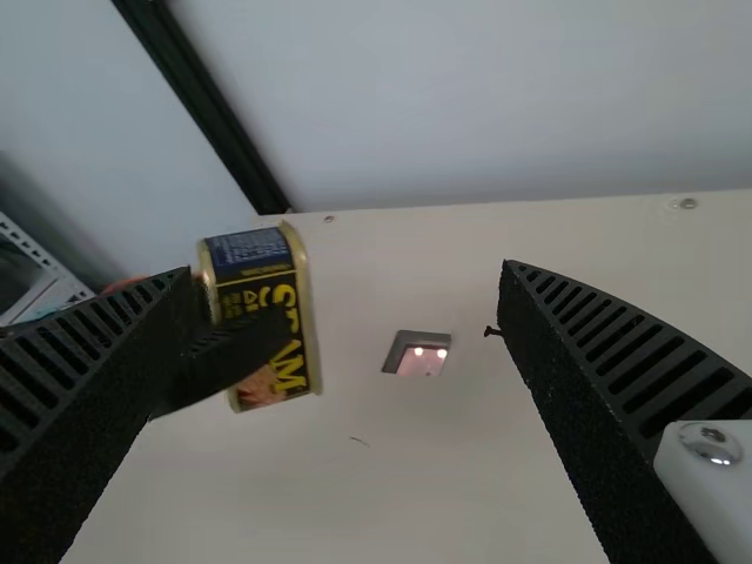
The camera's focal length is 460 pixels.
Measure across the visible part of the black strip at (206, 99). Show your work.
Real span ~ 5.3 cm
Edges: (189, 112), (219, 91)
Apparent span = sqrt((219 - 189)**2 + (112 - 91)**2) = 37 px
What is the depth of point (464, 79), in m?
0.512
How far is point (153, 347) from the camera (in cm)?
10.0
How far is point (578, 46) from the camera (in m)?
0.445
